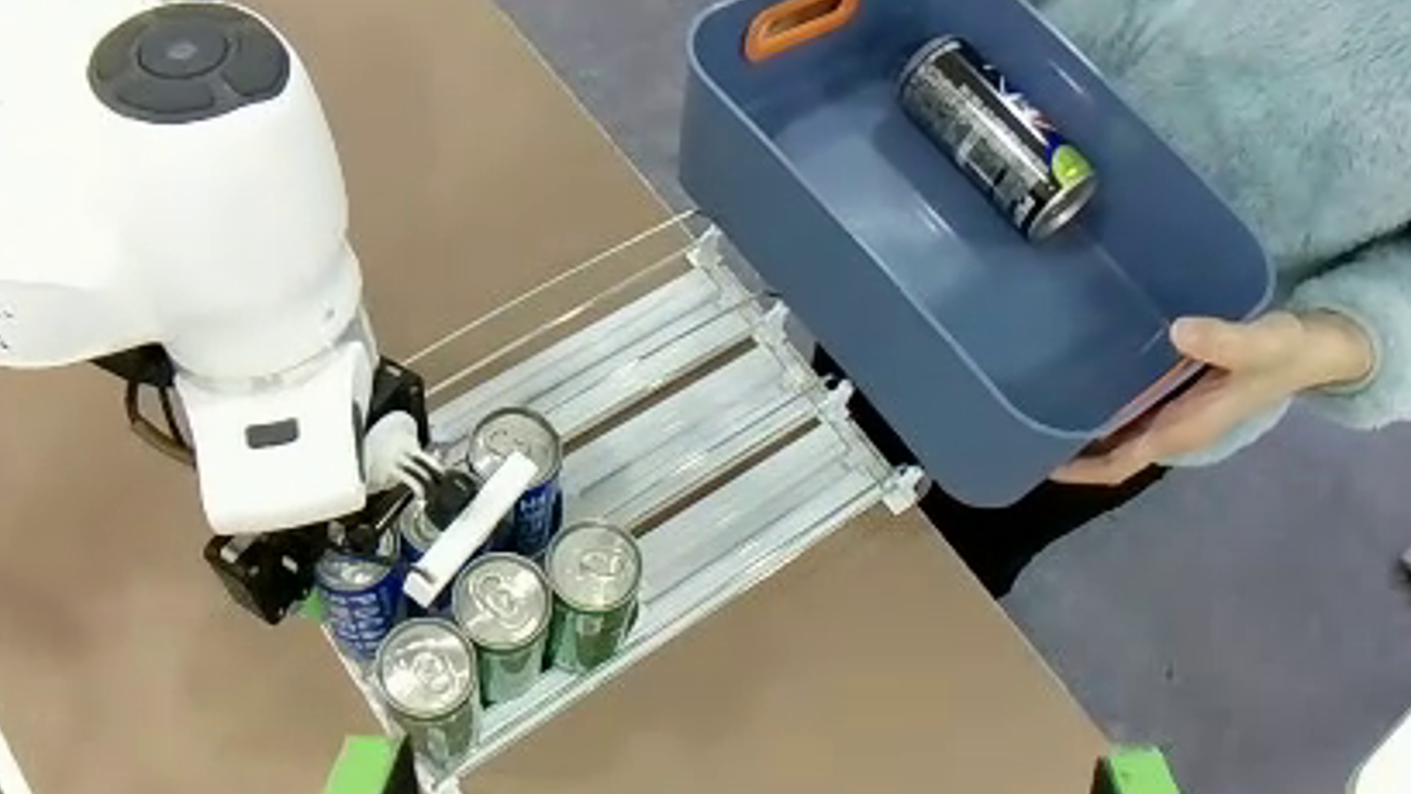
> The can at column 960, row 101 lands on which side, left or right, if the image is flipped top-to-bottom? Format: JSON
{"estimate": "right"}
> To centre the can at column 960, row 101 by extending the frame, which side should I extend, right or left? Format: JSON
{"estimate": "right"}
